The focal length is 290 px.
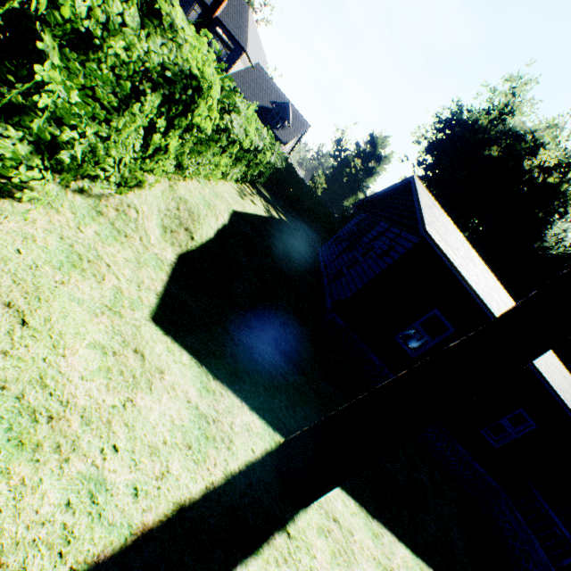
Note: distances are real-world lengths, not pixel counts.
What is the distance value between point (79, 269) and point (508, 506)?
15424 millimetres

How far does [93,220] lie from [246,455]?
453 centimetres

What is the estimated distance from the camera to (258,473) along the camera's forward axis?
156 inches

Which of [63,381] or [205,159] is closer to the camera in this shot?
[63,381]

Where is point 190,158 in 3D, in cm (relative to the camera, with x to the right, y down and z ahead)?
(-225, -301, 677)

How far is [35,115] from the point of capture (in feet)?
9.83

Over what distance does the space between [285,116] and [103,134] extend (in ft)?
121

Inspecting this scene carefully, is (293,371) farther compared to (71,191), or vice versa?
(293,371)

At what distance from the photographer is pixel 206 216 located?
720cm

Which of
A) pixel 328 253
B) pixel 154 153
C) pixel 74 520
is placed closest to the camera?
pixel 74 520

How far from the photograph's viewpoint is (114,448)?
2818 millimetres

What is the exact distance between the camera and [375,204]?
16.6 meters

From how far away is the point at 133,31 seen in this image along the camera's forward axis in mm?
2936

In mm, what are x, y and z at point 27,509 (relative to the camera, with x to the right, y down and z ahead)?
(-1908, 1658, 2109)

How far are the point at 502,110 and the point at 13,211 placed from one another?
159 ft

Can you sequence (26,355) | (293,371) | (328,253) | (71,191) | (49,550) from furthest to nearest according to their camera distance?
1. (328,253)
2. (293,371)
3. (71,191)
4. (26,355)
5. (49,550)

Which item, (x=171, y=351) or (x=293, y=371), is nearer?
(x=171, y=351)

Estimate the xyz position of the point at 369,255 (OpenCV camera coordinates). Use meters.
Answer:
(3.12, -1.10, 10.55)

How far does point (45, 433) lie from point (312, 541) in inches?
142

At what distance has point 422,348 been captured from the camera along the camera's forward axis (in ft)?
31.1

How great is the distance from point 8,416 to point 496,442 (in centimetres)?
1375

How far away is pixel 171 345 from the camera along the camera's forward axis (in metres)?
4.33

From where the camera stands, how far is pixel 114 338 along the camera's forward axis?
144 inches
